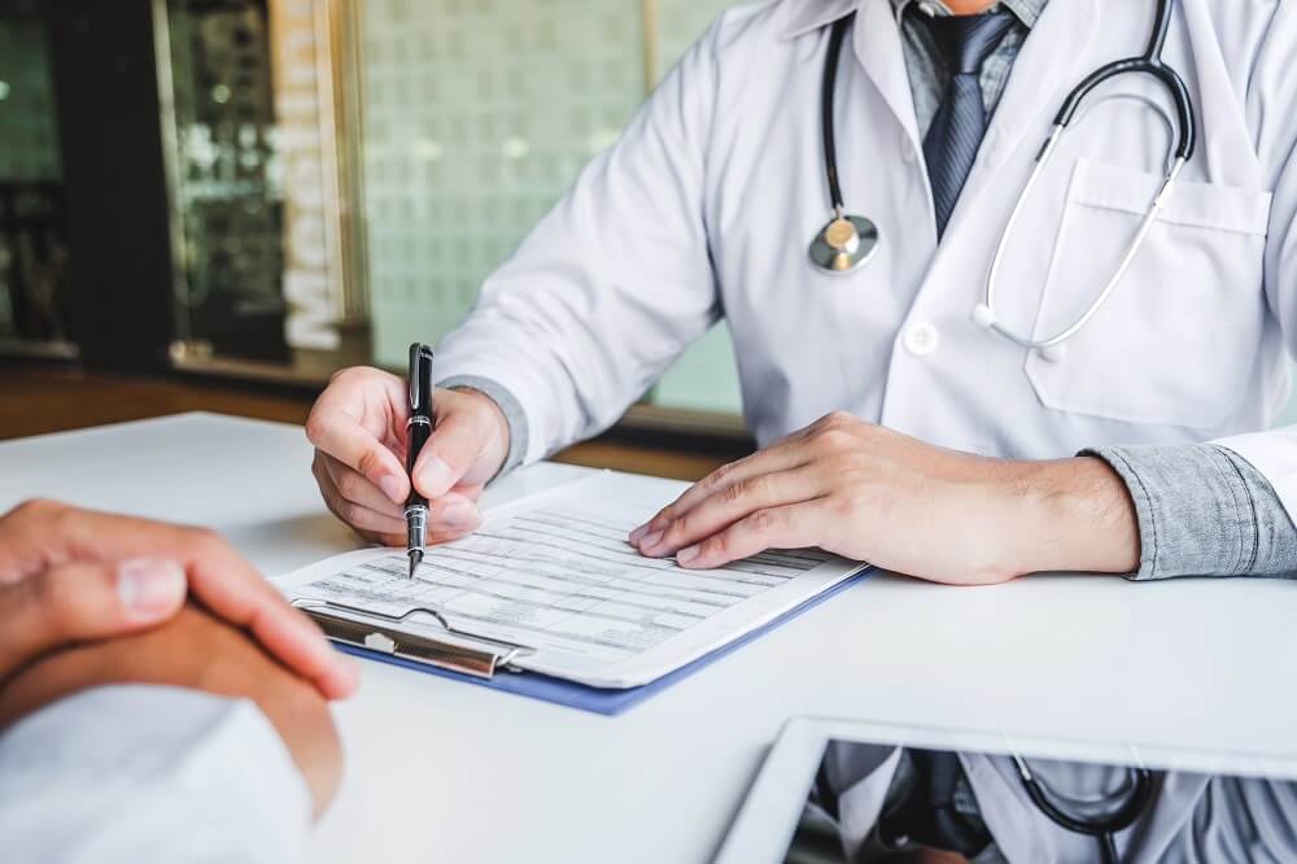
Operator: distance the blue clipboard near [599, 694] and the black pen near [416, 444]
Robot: 0.351 m
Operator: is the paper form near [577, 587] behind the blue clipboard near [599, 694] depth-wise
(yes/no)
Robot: yes
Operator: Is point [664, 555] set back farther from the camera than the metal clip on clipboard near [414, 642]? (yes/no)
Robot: yes
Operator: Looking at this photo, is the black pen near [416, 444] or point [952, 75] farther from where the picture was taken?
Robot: point [952, 75]
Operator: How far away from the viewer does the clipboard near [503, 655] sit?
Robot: 0.952 m
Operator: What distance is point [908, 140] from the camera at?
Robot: 1.485 m
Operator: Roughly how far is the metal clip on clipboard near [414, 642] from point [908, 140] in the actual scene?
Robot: 0.700 m
